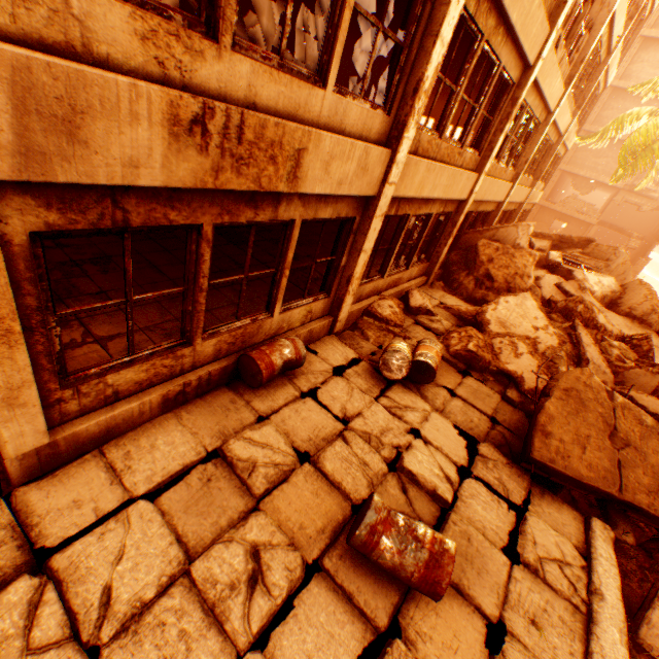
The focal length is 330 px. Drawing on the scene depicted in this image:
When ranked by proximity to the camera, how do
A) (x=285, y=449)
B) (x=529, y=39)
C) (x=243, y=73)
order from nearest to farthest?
(x=243, y=73)
(x=285, y=449)
(x=529, y=39)

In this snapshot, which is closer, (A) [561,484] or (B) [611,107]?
(A) [561,484]

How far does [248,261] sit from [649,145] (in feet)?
69.8

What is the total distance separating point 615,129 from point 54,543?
2565 centimetres

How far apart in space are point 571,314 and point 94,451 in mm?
10736

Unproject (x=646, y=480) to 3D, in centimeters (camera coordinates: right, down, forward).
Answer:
(461, 220, 480)

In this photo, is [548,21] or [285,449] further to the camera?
[548,21]

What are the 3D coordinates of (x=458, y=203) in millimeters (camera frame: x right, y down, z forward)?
(3600, -3514, 9180)

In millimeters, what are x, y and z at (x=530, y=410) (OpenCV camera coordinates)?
(4031, 1618, 6598)

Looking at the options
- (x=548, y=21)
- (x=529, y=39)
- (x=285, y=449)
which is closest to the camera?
(x=285, y=449)

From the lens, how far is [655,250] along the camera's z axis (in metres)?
60.7

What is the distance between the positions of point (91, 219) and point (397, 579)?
168 inches

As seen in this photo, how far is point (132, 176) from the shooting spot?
2.48 meters

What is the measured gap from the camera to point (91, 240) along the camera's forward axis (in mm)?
6359

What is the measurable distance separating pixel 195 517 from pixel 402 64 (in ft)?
19.7

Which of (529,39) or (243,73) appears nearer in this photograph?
(243,73)

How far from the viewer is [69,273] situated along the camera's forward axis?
5.33 metres

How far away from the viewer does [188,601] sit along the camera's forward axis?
2.79 meters

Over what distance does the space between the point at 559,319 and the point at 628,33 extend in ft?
54.2

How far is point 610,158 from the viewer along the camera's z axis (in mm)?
27453

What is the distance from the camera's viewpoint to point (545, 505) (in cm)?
475

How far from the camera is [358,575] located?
10.6 feet

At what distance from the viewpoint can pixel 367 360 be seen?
670 cm
